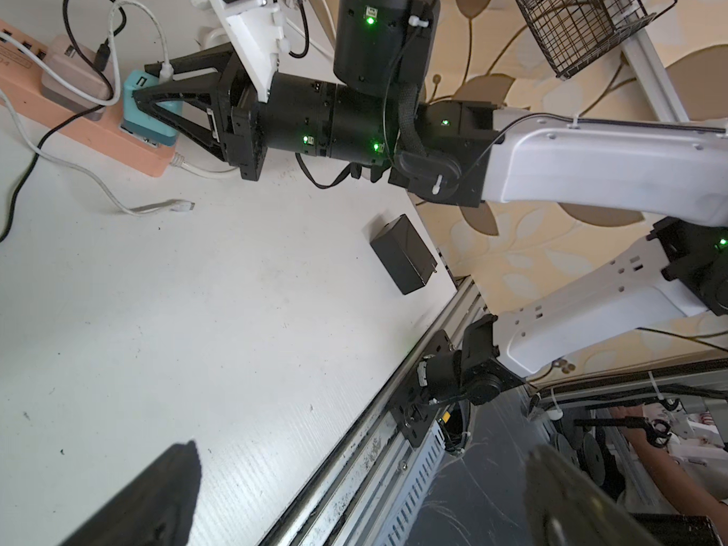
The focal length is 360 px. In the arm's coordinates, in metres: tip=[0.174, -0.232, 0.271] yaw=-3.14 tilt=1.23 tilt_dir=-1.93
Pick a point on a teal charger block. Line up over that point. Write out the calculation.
Teal charger block: pixel (140, 124)
Where the gripper would land: (99, 501)
Gap right in the image: about -0.077 m, ignoring height (the point only appears right of the landing spot because of the viewpoint)
Gap up in the image: about 0.262 m
Image right, in the arm's axes = (cos(yaw), sin(yaw)) = (cos(-3.14), sin(-3.14)) = (-1.000, -0.002)
Image up, in the arm's axes = (-sin(yaw), cos(yaw)) = (0.002, -1.000)
Move = gap right * image right + gap up * image up = -0.077 * (-1.000, -0.002) + 0.262 * (0.002, -1.000) = (0.078, -0.262) m
New position = tip + move = (0.174, -0.232) + (0.078, -0.262) = (0.252, -0.494) m
Distance to move = sqrt(0.078^2 + (-0.262)^2) = 0.273 m
Lined up before moving (within 0.02 m)? 0.273 >= 0.02, so no
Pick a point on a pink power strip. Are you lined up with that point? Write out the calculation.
Pink power strip: pixel (8, 66)
Where the gripper would land: (99, 501)
Gap right in the image: about -0.166 m
Gap up in the image: about 0.258 m
Image right, in the arm's axes = (cos(yaw), sin(yaw)) = (cos(-3.14), sin(-3.14)) = (-1.000, -0.002)
Image up, in the arm's axes = (-sin(yaw), cos(yaw)) = (0.002, -1.000)
Move = gap right * image right + gap up * image up = -0.166 * (-1.000, -0.002) + 0.258 * (0.002, -1.000) = (0.167, -0.258) m
New position = tip + move = (0.174, -0.232) + (0.167, -0.258) = (0.341, -0.490) m
Distance to move = sqrt(0.167^2 + (-0.258)^2) = 0.307 m
Lined up (within 0.02 m)? 0.307 >= 0.02, so no
